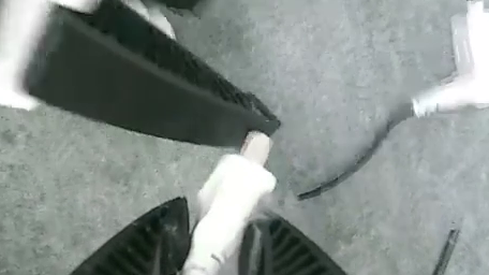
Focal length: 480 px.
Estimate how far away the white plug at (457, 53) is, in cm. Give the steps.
True size ≈ 5.8 cm
Edge pixels: (452, 17), (465, 106)
Apparent size = √((465 − 452)² + (106 − 17)²) = 90 px
Distance = focal length × true size / apparent size = 480 × 5.8 / 90 = 30.9 cm
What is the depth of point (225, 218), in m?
0.112
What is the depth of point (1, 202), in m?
0.246
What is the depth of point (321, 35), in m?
0.280
